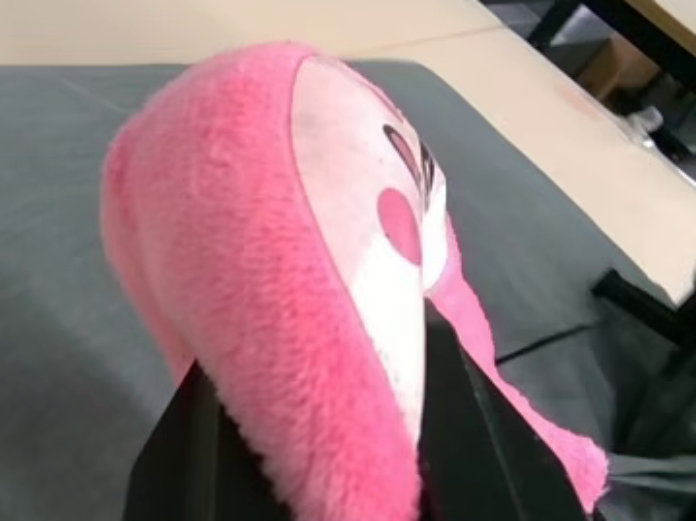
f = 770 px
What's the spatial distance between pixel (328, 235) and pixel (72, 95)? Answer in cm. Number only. 24.3
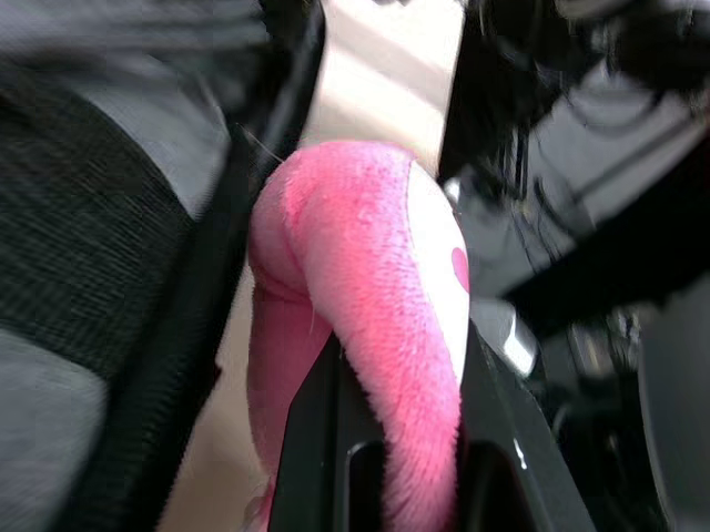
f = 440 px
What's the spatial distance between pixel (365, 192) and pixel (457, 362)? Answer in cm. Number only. 3.0
